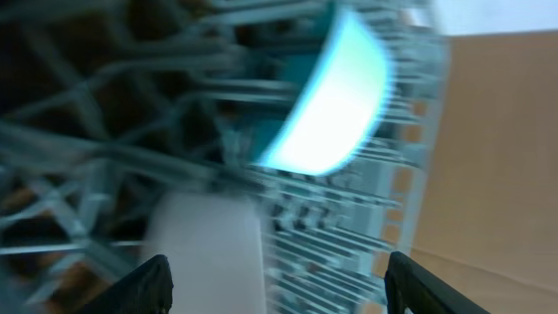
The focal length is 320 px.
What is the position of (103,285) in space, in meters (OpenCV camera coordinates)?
(-0.105, 0.077, 0.188)

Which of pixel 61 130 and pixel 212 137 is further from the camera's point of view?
pixel 212 137

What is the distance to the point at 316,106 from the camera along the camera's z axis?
0.543ft

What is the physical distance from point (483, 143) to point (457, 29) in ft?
0.699

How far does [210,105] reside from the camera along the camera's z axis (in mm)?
234

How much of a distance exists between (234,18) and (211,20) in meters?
0.017

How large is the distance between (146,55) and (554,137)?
593 millimetres

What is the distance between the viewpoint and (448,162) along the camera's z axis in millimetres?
576

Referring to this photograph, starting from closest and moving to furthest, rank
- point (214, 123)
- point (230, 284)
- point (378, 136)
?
1. point (230, 284)
2. point (214, 123)
3. point (378, 136)

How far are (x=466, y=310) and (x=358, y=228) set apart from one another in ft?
1.325

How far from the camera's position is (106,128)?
0.176 meters

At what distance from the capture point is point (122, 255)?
19.2 cm

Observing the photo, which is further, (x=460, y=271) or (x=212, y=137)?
(x=460, y=271)

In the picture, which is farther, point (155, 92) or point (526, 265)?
point (526, 265)

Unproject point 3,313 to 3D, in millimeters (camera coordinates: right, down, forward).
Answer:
(-132, 75, 149)

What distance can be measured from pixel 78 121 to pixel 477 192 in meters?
0.582

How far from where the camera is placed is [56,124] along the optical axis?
156 millimetres

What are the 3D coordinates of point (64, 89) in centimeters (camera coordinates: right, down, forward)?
(-10.6, -3.3, 15.7)

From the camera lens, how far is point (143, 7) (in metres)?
0.180

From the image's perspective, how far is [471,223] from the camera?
53.9 cm

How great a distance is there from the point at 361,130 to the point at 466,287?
489 mm

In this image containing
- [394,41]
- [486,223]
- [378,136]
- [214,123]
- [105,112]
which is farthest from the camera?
[486,223]

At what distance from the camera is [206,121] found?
232 mm
